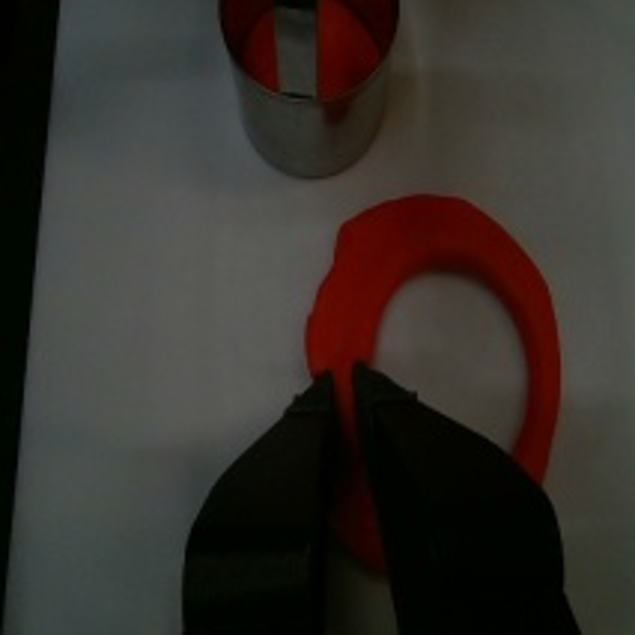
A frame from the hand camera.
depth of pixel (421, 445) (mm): 94
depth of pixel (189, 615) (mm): 70
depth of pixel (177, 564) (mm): 140
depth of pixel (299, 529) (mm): 74
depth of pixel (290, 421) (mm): 112
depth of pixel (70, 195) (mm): 165
